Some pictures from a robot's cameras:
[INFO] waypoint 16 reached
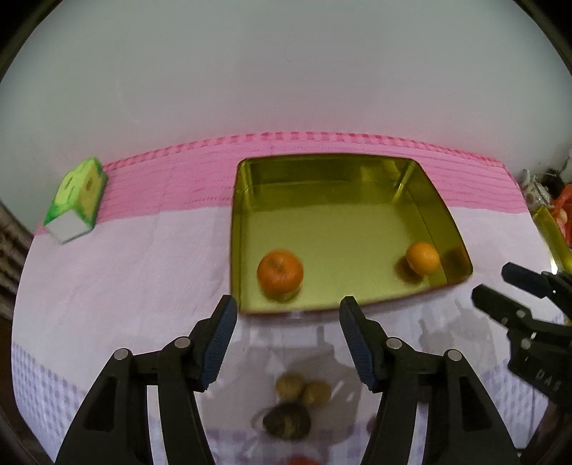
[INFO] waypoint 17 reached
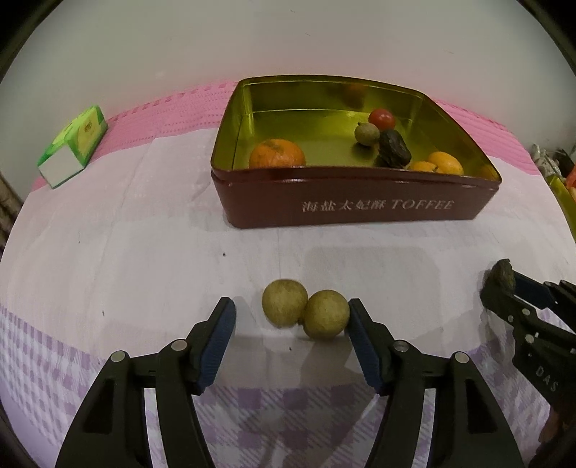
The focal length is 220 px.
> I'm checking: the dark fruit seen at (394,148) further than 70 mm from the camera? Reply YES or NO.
YES
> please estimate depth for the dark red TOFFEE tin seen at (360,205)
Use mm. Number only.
137
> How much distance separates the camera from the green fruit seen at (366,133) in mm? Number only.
186
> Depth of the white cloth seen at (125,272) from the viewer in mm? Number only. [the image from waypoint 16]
215
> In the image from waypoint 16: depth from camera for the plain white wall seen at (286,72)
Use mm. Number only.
253
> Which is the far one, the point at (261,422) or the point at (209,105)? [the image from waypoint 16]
point at (209,105)
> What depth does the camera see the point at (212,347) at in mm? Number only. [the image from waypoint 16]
77
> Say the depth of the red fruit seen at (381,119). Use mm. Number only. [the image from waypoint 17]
197
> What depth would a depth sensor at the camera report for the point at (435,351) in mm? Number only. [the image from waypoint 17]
107
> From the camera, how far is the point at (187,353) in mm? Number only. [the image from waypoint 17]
71
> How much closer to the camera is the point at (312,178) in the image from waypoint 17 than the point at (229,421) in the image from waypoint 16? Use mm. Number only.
27
